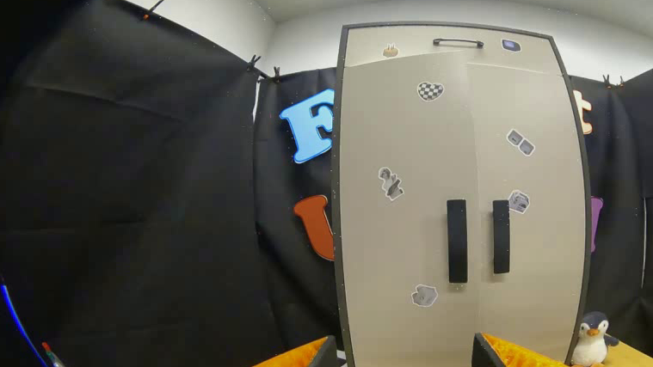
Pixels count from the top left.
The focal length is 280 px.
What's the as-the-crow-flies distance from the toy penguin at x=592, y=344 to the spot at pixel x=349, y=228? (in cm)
Approximately 74.3 cm.
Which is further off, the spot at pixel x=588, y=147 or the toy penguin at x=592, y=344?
The spot at pixel x=588, y=147.
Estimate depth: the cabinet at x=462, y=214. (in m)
Approximately 0.369 m.
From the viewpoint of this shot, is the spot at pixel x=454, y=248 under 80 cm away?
Yes.
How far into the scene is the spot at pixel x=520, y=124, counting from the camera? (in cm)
Approximately 39.1 cm.
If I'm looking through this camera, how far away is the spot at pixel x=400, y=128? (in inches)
Approximately 17.4 in.
